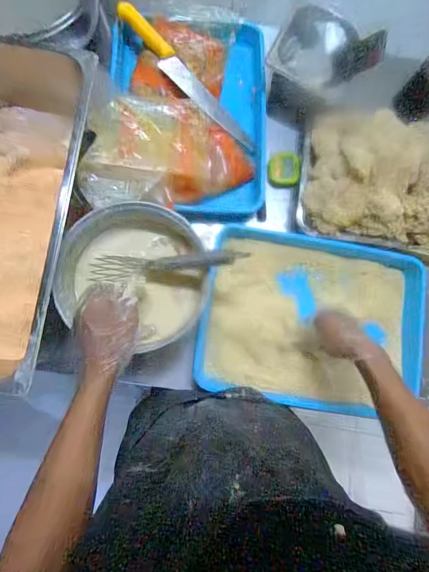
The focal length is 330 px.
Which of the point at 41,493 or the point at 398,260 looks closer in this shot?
the point at 41,493

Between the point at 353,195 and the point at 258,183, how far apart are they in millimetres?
179

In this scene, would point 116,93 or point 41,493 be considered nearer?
point 41,493

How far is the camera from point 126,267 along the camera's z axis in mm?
541

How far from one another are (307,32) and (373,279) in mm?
490

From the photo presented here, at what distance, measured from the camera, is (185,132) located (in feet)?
1.989

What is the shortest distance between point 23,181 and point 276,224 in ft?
1.581

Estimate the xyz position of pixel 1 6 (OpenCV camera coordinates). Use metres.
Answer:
(-0.417, -0.548, 0.634)

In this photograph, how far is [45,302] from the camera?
0.460 metres

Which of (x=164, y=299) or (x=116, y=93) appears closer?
(x=164, y=299)

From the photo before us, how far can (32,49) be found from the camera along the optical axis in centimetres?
66.7

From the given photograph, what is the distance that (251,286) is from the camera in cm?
62.2

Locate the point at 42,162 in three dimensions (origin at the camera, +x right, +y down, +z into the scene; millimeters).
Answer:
(-314, -226, 596)

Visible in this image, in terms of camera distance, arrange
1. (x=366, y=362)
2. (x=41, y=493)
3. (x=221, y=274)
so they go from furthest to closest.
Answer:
(x=221, y=274), (x=366, y=362), (x=41, y=493)

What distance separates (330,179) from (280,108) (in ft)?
0.576

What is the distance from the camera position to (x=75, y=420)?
0.402 meters

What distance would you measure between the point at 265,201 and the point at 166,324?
310 millimetres

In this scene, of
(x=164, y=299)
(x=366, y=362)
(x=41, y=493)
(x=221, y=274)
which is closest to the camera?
(x=41, y=493)

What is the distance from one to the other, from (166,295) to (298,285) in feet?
0.840

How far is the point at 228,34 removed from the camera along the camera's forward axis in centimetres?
65.9

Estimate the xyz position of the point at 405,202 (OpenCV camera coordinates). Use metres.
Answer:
(0.351, -0.154, 0.597)

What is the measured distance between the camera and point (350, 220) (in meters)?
0.599

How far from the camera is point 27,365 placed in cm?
44.5
